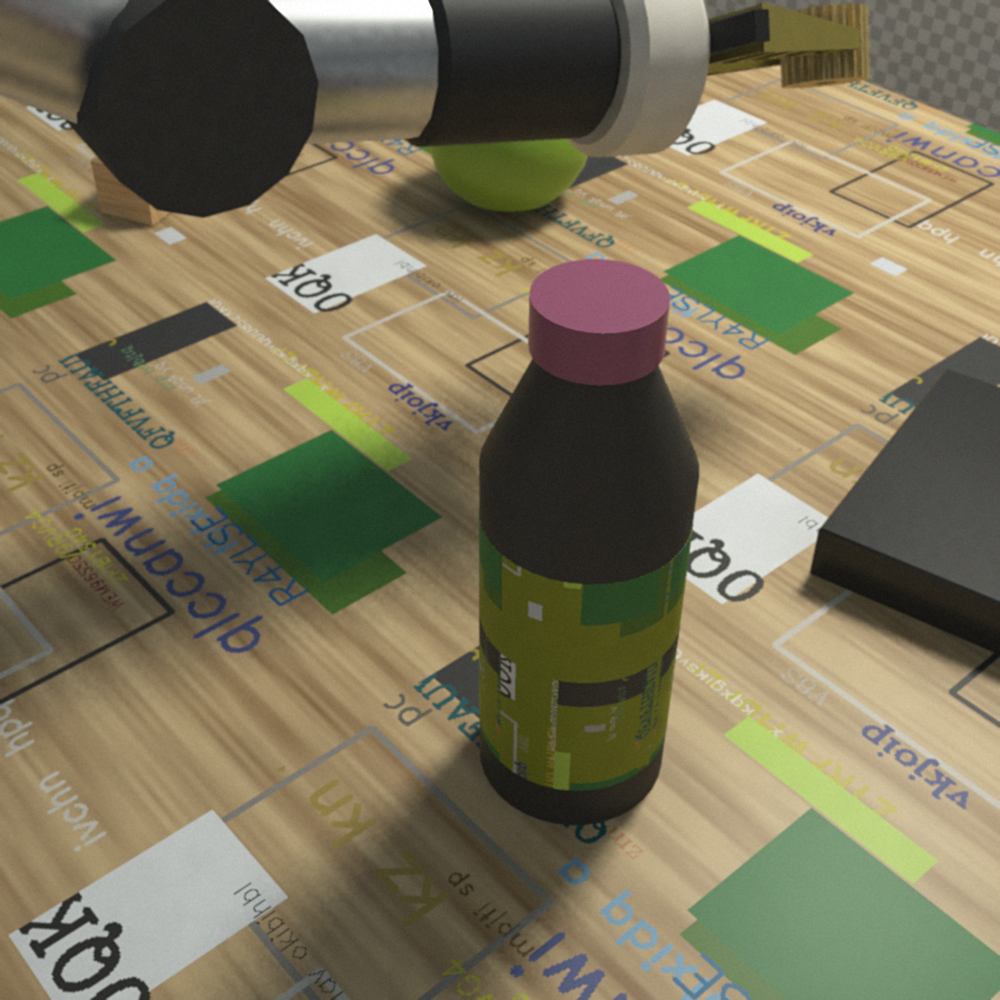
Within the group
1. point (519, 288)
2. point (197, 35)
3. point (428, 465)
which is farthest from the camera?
point (519, 288)

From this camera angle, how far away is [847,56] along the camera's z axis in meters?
0.452

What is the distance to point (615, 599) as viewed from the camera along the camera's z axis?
31.5cm

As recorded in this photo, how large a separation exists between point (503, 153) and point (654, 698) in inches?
12.29

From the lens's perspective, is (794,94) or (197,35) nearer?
(197,35)

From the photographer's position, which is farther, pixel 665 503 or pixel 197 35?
pixel 197 35

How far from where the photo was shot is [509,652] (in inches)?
13.24

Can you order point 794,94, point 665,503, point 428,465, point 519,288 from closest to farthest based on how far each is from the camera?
point 665,503
point 428,465
point 519,288
point 794,94

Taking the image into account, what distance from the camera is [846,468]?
1.600 ft

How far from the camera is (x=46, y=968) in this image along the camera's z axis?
1.099ft

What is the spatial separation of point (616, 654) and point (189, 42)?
0.592ft

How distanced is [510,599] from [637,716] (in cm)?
5.0

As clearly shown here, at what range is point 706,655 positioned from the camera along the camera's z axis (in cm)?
41.7

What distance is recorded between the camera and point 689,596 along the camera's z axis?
0.437m

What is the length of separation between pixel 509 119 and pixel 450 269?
19.5cm

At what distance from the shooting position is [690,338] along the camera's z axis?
55.1cm

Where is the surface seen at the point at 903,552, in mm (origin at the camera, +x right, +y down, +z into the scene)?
(125, 16, 423)

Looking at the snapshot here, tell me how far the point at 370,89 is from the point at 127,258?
0.844 ft

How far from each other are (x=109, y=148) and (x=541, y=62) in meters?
0.126

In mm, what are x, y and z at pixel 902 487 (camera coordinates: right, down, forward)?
(131, -4, 448)

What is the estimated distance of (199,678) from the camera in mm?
408

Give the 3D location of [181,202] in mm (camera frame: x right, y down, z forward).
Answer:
(-83, -77, 355)

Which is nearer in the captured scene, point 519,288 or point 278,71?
point 278,71
